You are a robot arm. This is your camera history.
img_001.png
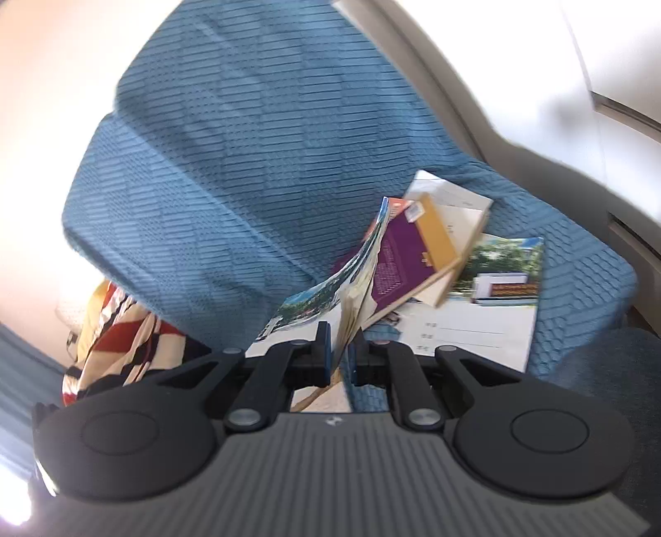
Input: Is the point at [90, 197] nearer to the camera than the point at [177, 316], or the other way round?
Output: The point at [90, 197].
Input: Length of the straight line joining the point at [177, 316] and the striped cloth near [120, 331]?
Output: 24.4 centimetres.
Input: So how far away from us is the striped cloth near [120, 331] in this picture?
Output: 65.1 centimetres.
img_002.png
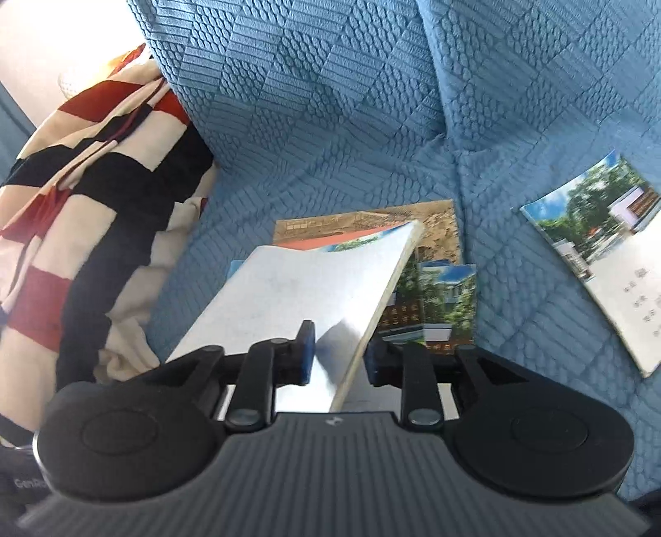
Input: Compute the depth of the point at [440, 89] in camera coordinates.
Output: 25.6 centimetres.
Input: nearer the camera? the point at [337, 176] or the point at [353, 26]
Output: The point at [353, 26].
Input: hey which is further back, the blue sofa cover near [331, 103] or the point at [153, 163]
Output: The point at [153, 163].
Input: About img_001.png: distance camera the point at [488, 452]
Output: 4.5 centimetres.
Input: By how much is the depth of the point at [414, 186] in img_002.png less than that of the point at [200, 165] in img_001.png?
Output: 7.6 centimetres.
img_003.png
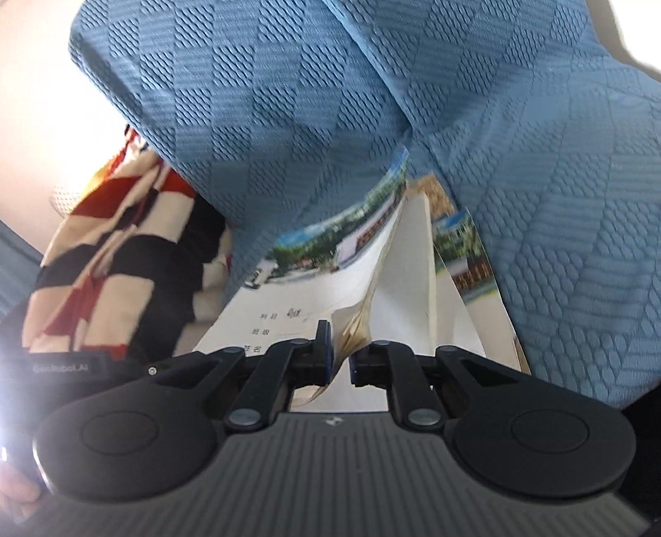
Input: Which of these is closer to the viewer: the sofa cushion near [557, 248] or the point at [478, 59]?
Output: The sofa cushion near [557, 248].
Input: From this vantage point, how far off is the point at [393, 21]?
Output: 26.2 centimetres.
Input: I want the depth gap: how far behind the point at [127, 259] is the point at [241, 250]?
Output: 12.5 centimetres.
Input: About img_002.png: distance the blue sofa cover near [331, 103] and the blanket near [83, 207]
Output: 34.7 centimetres.
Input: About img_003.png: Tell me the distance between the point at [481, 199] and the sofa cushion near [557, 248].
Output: 10.6 centimetres.
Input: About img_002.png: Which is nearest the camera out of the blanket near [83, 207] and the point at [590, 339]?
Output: The point at [590, 339].
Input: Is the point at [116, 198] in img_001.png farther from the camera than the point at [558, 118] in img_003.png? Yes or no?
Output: Yes.
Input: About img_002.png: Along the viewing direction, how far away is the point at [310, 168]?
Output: 39.4 centimetres.
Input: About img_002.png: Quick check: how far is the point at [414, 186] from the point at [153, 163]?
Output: 36.2 centimetres.
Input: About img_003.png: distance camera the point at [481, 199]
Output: 30.4 centimetres.
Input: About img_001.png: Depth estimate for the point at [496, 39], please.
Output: 27.2 centimetres.
